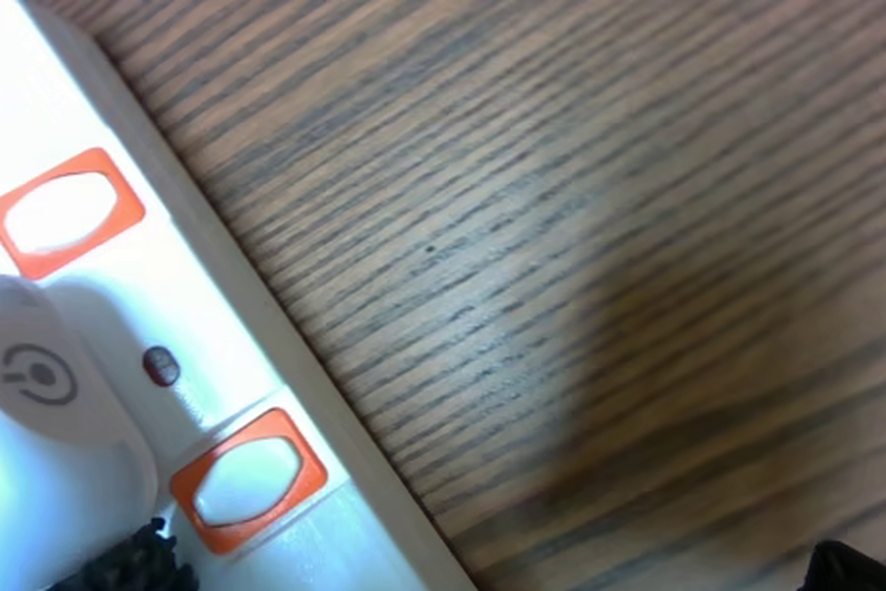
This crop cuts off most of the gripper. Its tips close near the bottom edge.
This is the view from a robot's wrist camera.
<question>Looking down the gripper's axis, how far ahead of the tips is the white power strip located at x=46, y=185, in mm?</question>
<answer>31 millimetres.</answer>
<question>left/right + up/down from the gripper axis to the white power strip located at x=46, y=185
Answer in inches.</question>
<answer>To center the white power strip located at x=46, y=185 on the tool axis, the gripper moves 3 inches to the left and 2 inches up.</answer>
